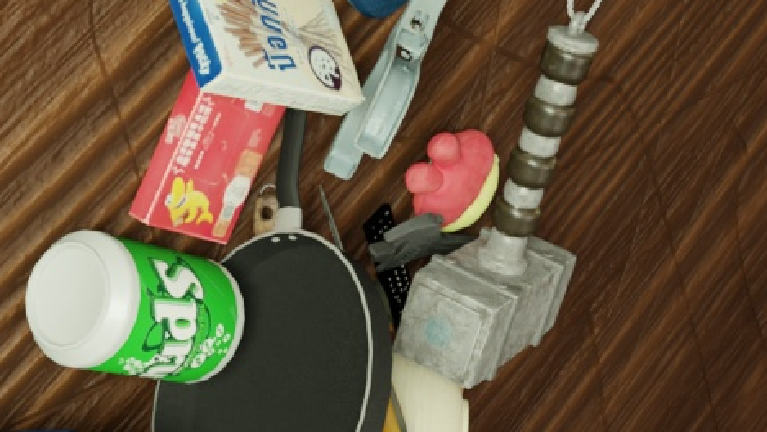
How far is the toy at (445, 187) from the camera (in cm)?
125.3
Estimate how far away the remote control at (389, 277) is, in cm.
127.6
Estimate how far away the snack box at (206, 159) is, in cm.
102.8
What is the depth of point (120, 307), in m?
0.95
